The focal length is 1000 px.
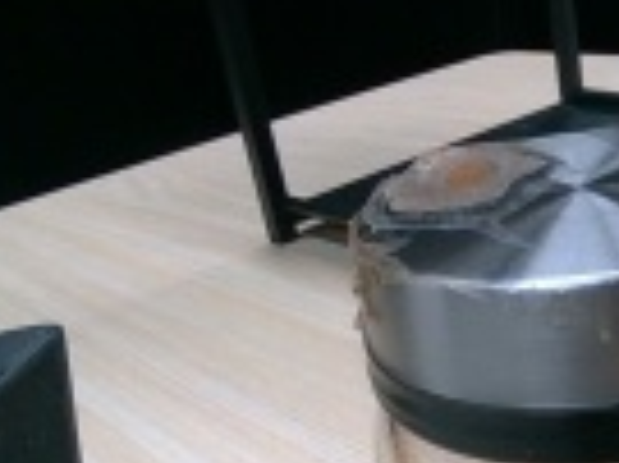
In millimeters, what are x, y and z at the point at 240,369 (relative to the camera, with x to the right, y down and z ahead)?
(-24, 53, 386)

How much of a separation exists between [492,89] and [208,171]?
227mm

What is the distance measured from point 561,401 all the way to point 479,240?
0.071ft

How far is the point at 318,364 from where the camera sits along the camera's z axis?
0.381 meters

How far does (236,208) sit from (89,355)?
0.186 meters

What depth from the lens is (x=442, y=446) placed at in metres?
0.116

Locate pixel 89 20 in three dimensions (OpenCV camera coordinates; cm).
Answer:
(-30.9, -30.3, 153.1)

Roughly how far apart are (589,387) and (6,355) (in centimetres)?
5.8

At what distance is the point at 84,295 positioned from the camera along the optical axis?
50.4 centimetres

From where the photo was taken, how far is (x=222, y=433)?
1.127 ft

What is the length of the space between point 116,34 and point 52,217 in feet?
3.115

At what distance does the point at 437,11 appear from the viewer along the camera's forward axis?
5.786 feet

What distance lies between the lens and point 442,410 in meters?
0.114

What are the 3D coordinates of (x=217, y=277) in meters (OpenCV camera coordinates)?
(-0.042, 0.023, 0.496)

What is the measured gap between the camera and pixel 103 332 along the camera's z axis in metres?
0.457

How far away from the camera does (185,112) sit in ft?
5.359

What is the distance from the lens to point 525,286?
0.104 metres

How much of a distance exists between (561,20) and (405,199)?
0.467 meters
